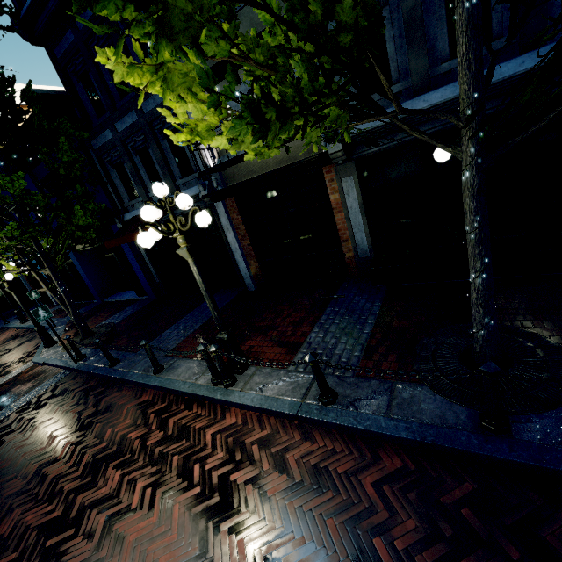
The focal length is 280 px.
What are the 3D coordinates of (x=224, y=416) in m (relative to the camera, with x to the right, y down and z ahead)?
(-0.96, 2.30, 4.76)

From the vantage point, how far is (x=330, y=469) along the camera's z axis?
3395 mm

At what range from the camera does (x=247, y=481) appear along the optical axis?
141 inches

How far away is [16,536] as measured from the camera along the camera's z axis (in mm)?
3916

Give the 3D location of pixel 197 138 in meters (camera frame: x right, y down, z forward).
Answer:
(-1.00, -1.70, 3.35)

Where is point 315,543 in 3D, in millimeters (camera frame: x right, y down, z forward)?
(344, 2596, 2783)

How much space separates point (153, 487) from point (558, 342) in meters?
6.00

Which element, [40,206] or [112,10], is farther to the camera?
[40,206]

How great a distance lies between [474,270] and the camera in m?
3.43

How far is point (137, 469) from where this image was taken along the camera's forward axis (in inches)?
170

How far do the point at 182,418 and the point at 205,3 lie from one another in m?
5.49

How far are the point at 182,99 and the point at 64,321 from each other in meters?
15.7

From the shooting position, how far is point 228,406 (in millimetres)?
4945

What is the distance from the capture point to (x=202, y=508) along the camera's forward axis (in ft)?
11.3

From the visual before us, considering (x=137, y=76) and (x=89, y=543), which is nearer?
(x=137, y=76)

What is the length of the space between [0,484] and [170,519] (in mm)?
3976

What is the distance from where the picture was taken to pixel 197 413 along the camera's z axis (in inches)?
199

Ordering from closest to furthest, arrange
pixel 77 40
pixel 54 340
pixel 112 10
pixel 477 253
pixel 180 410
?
pixel 112 10
pixel 477 253
pixel 180 410
pixel 77 40
pixel 54 340

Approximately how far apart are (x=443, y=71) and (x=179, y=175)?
769cm

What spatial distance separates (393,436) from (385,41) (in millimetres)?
6834

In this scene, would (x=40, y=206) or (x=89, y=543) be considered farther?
(x=40, y=206)

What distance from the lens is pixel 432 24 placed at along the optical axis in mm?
5016

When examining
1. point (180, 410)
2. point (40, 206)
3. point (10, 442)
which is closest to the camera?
point (180, 410)
